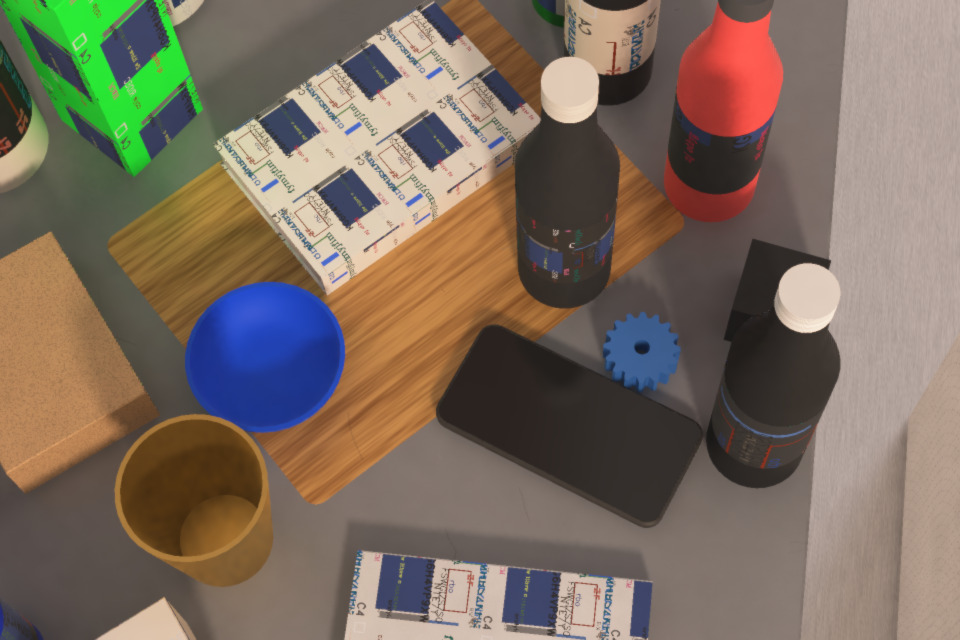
Using depth, how far is the gear at 644,340 from the bowl at 265,356?
Going straight from the gear at 644,340 to the bowl at 265,356 covers 23.8 centimetres.
I want to know how far the bottle at 723,112 is from the spot at 609,140.
The vector from the bottle at 723,112 to the spot at 609,140 has a length of 7.1 centimetres.
How far away from the viewer does the bottle at 723,112 sit?
The bottle at 723,112 lies at roughly 97.9 centimetres from the camera.
Estimate the camera's range to the spot at 609,140.
The picture puts the spot at 609,140 at a depth of 96.1 centimetres.
What's the range from the camera to the phone at 570,425?
The distance between the lens and the phone at 570,425 is 104.9 centimetres.
What's the 3D distance the spot at 533,273 to the phone at 570,425?
Going straight from the spot at 533,273 to the phone at 570,425 covers 9.6 centimetres.
Work out how far the gear at 644,340 is from the camera's viewpoint.
Measured from the camera, the gear at 644,340 is 106.1 centimetres away.
depth of the bowl at 265,356
The picture puts the bowl at 265,356 at a depth of 107.8 centimetres.
